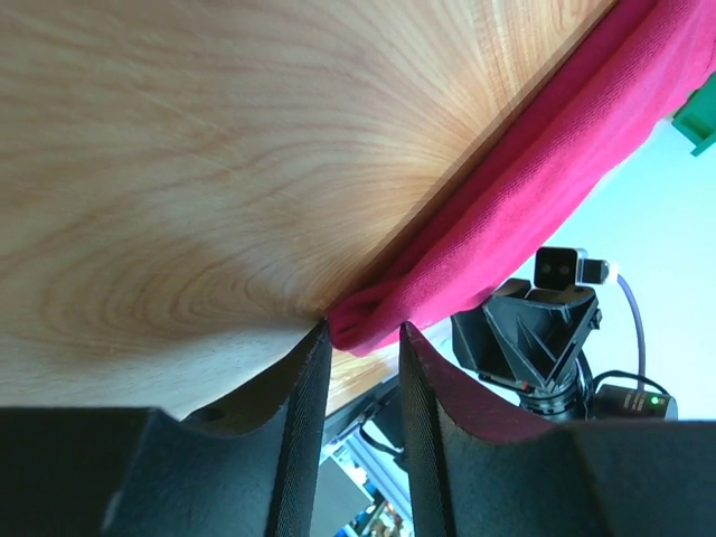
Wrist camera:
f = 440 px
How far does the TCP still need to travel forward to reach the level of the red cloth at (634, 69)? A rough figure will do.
Depth-wise, along the approach, the red cloth at (634, 69) lies in front of the fingers by 3 cm.
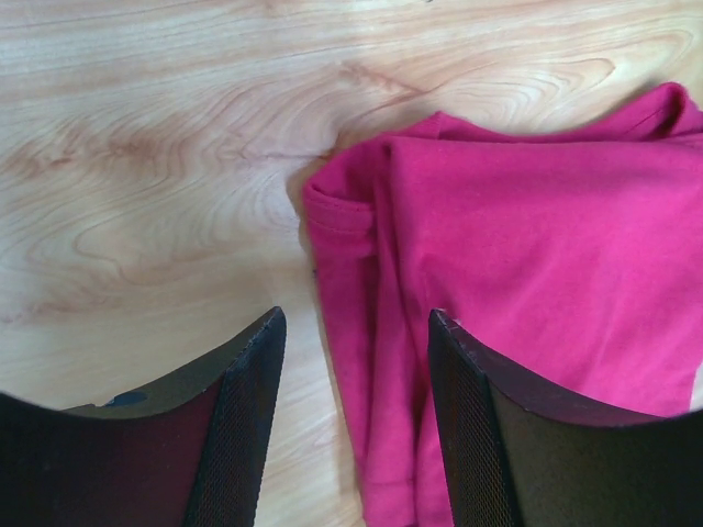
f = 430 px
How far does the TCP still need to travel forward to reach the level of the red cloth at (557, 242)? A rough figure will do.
Depth-wise, along the approach, the red cloth at (557, 242) lies in front of the fingers by 4 cm.
